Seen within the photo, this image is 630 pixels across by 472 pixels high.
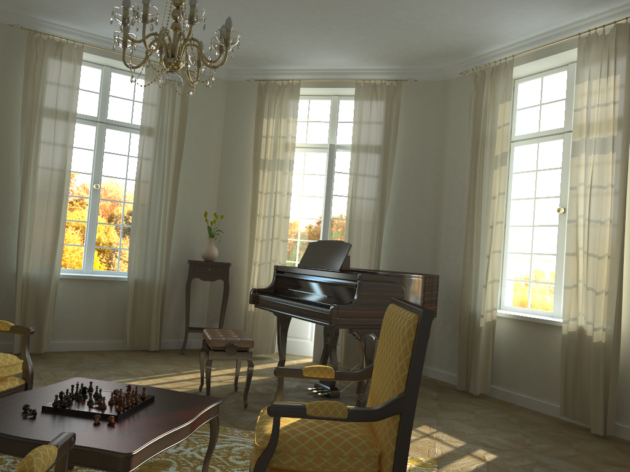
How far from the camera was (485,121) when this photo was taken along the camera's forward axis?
5732 mm

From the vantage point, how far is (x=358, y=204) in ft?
21.2

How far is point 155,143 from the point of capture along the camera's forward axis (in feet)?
21.4

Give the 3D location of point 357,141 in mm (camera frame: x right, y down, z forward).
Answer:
(500, -1128, 6473)

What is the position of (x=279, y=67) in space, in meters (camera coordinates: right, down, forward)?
(-0.44, -2.11, 6.80)

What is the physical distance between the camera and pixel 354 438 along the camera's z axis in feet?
7.02

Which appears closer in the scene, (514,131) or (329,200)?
(514,131)

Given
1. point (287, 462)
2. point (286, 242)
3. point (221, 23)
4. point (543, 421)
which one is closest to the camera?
point (287, 462)

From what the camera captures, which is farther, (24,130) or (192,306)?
(192,306)

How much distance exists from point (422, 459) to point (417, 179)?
369 centimetres

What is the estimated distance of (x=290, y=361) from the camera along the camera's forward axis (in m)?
6.59

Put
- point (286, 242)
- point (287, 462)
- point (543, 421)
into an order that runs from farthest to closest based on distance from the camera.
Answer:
point (286, 242) > point (543, 421) > point (287, 462)

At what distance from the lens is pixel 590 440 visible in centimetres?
427

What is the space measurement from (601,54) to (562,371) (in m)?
2.74

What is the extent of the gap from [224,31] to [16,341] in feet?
14.6

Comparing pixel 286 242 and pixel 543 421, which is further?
pixel 286 242

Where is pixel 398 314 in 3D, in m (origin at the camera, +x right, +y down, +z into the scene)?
(0.36, 0.34, 2.37)

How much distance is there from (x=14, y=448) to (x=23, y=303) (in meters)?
4.21

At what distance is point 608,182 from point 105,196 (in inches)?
214

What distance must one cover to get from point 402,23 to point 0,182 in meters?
4.48

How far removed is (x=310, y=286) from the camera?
16.4 ft

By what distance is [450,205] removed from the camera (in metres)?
6.26

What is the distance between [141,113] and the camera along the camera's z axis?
6.40 m
